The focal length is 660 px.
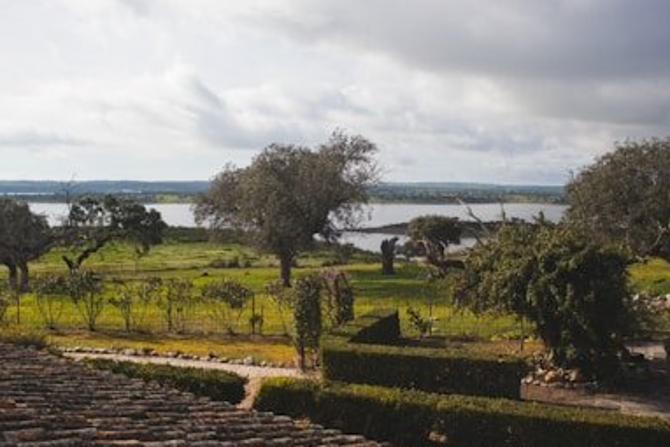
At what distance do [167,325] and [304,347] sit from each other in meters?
9.72

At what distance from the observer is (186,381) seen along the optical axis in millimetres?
17356

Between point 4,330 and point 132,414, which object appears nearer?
point 132,414

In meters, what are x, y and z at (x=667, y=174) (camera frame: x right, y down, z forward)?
(18.68, -2.73, 37.89)

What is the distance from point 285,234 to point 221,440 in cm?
3865

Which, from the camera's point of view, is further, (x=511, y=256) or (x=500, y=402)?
(x=511, y=256)

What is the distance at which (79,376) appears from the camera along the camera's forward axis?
948cm

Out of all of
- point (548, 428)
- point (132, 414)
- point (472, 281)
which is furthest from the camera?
point (472, 281)

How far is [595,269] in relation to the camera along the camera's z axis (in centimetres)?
1872

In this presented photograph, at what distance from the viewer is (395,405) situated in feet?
48.5

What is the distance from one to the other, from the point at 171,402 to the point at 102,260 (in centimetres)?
5982

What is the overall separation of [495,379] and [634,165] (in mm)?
25915

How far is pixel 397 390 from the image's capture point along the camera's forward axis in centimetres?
1557

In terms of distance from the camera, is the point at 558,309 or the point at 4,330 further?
the point at 4,330

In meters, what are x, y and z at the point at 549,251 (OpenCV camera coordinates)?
(6.15, 0.82, 19.15)

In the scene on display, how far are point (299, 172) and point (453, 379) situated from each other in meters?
32.2

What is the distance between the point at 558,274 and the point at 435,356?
14.1 ft

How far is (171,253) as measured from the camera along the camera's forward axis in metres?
71.9

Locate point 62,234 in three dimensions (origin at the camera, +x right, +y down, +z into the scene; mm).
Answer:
(-20148, 803, 48609)

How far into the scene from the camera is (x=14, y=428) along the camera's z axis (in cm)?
554

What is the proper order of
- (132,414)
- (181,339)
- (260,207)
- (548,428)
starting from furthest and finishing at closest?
(260,207)
(181,339)
(548,428)
(132,414)

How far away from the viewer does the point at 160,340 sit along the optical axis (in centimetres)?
2744

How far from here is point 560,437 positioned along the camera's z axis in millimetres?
13545
